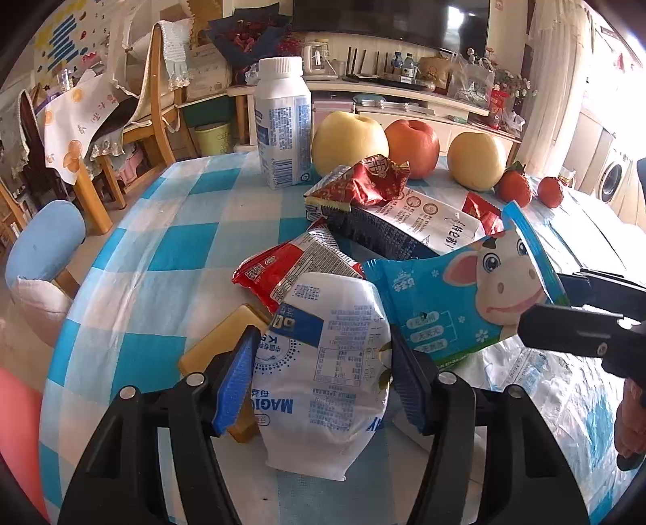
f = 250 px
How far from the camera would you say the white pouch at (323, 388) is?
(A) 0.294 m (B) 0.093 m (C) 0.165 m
(B) 0.093 m

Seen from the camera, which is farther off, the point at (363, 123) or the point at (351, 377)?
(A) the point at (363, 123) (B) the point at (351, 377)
(A) the point at (363, 123)

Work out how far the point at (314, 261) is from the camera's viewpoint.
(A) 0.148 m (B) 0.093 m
(A) 0.148 m

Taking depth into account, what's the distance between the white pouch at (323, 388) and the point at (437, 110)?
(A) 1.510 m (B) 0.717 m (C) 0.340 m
(A) 1.510 m

